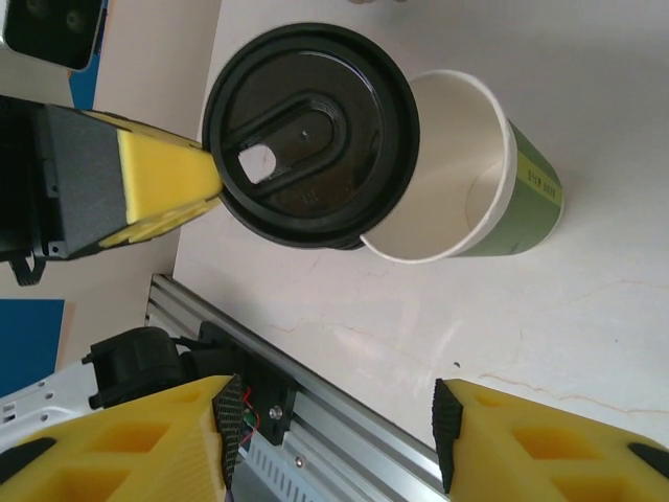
[request] In this photo, with respect to the cup at <482, 196>, does the black lid at <312, 93> appear left or right? Answer in JSON.
[reply] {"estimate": "left"}
[request] Determine whether a 10 cm forward translation of the gripper moves the fingertips beyond the point level with the cup at <482, 196>. Answer in JSON.
[reply] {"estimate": false}
[request] If a person carried the cup at <482, 196> to the black lid at <312, 93>, would they be moving it farther from the camera or closer to the camera? Answer in JSON.
[reply] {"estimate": "closer"}
